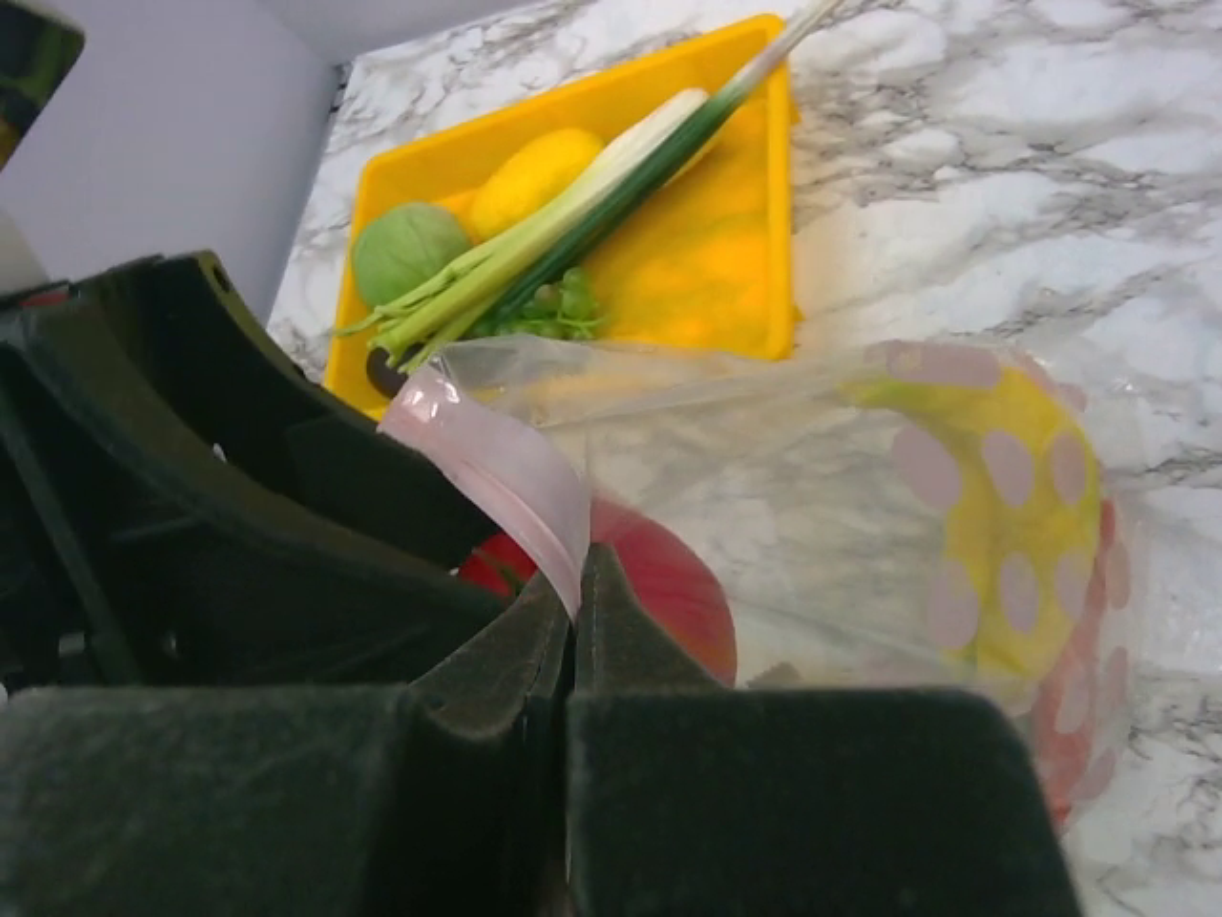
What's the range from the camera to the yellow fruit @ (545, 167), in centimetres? Depth: 55.0 cm.
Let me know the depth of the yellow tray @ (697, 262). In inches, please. The depth is 20.7 in.
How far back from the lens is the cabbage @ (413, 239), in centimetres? 55.6 cm, roughly.
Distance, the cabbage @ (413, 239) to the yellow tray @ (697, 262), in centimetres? My estimate is 21.2 cm.
